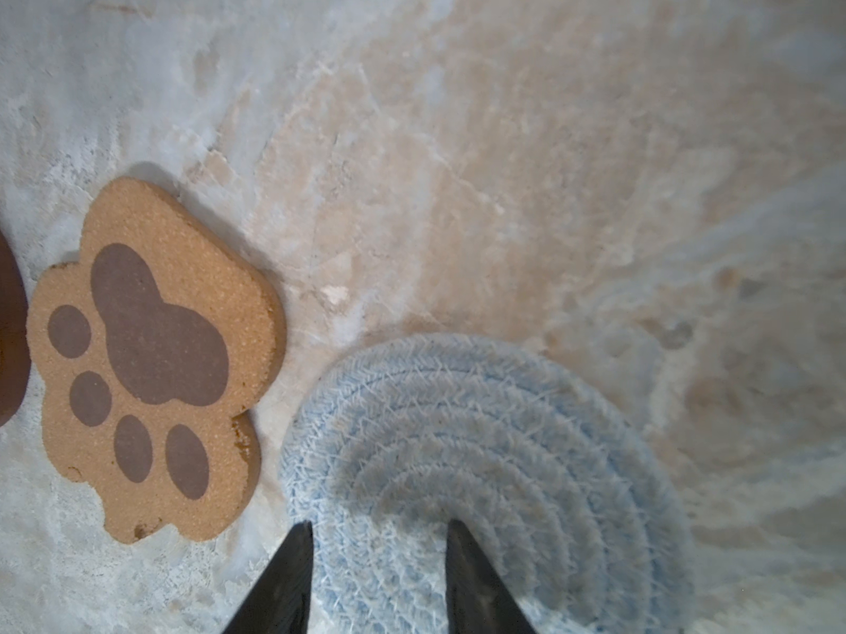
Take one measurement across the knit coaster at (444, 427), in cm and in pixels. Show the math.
True size ≈ 11.0 cm
Opposite edges: (282, 482), (670, 484)
Size in the image = sqrt((670 - 282)^2 + (484 - 482)^2) = 388 px
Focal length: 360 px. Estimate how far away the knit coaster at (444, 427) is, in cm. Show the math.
Distance from the camera = focal length * true size / size in the image = 360 * 11.0 / 388 = 10.2 cm
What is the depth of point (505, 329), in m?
0.095
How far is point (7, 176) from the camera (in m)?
0.165
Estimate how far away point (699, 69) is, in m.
0.077
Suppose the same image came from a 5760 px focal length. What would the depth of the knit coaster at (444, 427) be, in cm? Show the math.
Distance from the camera = focal length * true size / size in the image = 5760 * 11.0 / 388 = 163.3 cm
